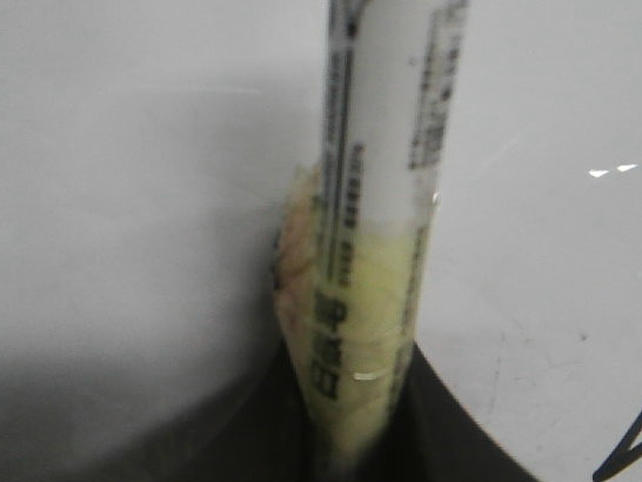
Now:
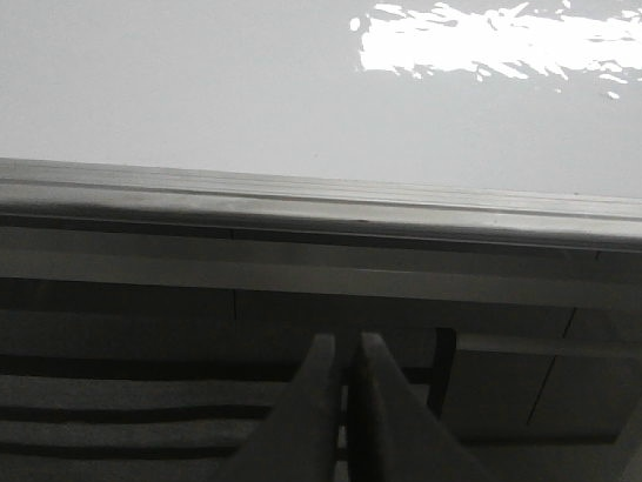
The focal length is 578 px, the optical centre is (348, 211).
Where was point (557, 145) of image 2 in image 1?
out of view
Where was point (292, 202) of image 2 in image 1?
out of view
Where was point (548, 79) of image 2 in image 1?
out of view
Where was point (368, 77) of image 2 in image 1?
out of view
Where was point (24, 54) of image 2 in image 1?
out of view
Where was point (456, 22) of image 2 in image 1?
out of view
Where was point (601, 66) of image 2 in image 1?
out of view
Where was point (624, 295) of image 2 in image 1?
out of view
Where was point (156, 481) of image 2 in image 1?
out of view
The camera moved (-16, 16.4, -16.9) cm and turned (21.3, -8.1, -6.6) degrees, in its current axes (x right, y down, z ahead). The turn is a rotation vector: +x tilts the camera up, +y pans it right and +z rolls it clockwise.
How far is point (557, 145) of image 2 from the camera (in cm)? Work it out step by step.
Match in image 1: out of view, so can't triangulate
Depth by eye ≈ 25.4 cm
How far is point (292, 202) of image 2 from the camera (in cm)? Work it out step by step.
Match in image 1: out of view, so can't triangulate
Depth by eye ≈ 24.0 cm
